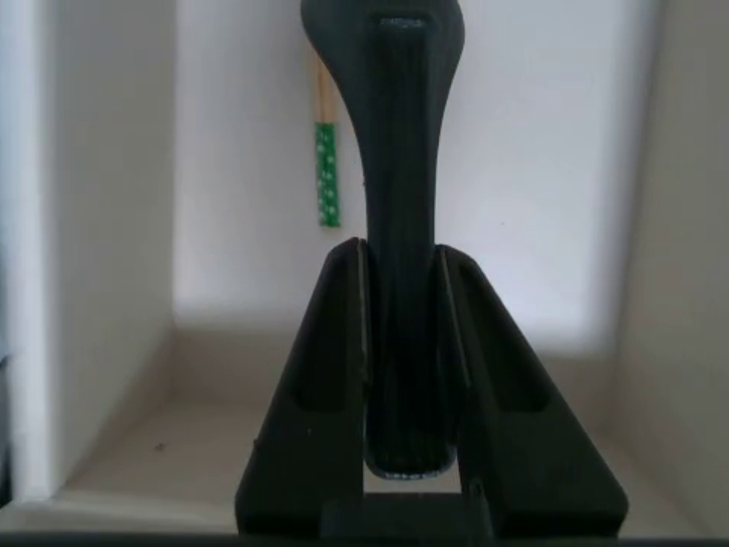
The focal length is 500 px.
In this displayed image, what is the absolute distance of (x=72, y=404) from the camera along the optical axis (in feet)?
0.843

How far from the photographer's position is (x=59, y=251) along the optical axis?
0.240 metres

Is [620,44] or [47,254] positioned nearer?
[47,254]

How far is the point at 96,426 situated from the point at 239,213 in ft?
0.557

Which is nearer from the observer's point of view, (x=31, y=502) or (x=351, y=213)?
(x=31, y=502)

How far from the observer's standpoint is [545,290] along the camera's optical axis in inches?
14.37

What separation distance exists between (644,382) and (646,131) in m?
0.164

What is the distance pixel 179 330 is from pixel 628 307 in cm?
32.4

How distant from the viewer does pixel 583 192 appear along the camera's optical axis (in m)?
0.356

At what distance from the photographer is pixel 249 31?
349mm

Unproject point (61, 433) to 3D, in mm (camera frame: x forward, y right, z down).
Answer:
(250, -154, 81)

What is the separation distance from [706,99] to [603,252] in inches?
4.78

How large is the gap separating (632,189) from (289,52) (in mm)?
259

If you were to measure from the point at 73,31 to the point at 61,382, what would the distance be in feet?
0.566

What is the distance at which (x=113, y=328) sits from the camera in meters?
0.292

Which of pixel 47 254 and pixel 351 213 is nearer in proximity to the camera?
pixel 47 254

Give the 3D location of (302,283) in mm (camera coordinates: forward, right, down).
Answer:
(375, -47, 8)

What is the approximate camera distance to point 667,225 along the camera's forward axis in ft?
0.974

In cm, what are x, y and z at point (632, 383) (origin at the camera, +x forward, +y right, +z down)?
(32.5, 17.5, 7.2)

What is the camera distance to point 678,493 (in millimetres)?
264

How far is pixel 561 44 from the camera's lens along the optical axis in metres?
0.343
